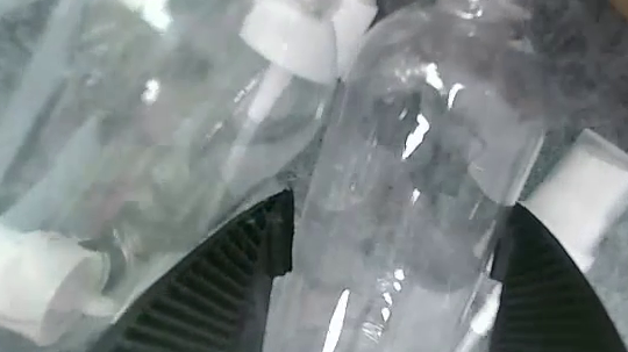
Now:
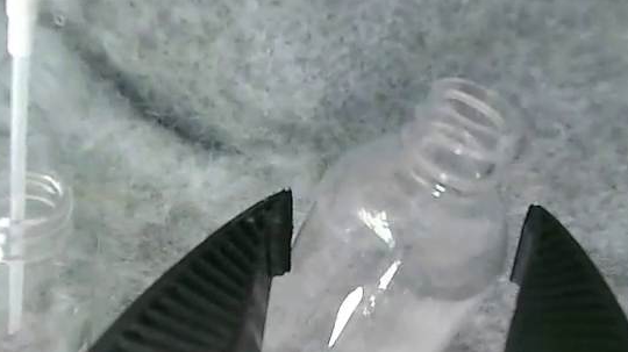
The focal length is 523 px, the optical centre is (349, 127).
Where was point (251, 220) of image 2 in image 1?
on the gripper
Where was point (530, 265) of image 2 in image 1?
on the gripper
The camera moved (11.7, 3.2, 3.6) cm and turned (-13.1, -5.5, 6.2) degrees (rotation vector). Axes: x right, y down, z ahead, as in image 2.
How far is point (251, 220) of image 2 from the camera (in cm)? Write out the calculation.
Same point in image 1: it moves with the camera, so can't triangulate
Depth ≈ 11.7 cm
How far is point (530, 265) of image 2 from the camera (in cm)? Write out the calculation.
Same point in image 1: it moves with the camera, so can't triangulate
Depth ≈ 10.1 cm
